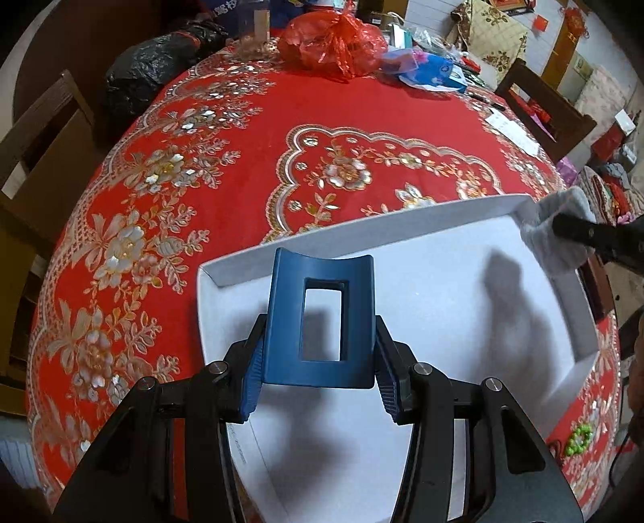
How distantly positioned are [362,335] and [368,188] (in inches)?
6.30

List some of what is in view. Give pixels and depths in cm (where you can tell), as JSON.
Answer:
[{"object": "black plastic bag", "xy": [149, 77]}, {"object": "crumpled red plastic bag", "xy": [334, 42]}, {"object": "green bead bracelet", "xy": [578, 441]}, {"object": "shallow white box", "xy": [429, 288], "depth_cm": 17.4}, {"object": "red tablecloth", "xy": [250, 133], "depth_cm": 25.2}]

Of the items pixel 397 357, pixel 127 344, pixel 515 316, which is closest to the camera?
pixel 397 357

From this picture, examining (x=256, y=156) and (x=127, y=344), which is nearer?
(x=127, y=344)

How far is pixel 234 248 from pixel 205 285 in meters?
0.05

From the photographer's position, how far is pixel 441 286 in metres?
0.18

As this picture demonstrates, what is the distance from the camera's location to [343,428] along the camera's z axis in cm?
12.9

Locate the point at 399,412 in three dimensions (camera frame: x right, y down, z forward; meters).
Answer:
(0.024, 0.044, 0.061)

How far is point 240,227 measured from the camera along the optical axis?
0.629ft

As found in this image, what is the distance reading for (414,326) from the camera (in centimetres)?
16.1

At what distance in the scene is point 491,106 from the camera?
0.41m

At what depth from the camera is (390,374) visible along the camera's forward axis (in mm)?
74

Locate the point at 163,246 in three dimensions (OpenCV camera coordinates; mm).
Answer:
(-130, -15, 179)

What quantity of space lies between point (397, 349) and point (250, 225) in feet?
0.49

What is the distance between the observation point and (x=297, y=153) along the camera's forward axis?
9.36 inches

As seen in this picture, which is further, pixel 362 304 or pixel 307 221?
pixel 307 221

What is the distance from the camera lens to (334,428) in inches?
5.07

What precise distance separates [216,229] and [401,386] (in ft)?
0.58
